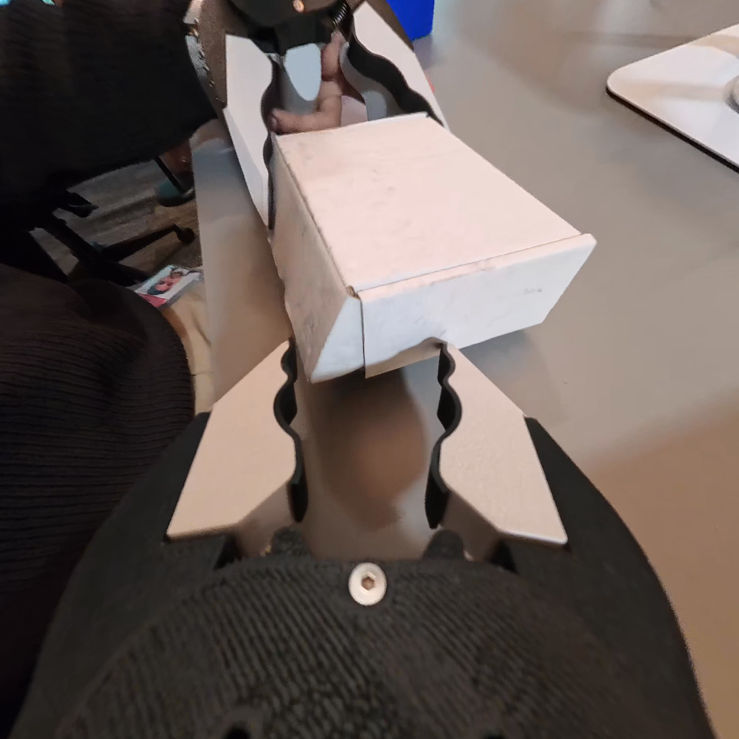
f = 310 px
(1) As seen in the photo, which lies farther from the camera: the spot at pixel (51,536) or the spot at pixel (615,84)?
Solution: The spot at pixel (615,84)
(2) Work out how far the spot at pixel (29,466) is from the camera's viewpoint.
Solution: 0.180 m
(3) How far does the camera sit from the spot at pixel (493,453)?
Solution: 0.077 m
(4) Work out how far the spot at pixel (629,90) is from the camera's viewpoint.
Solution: 0.263 m
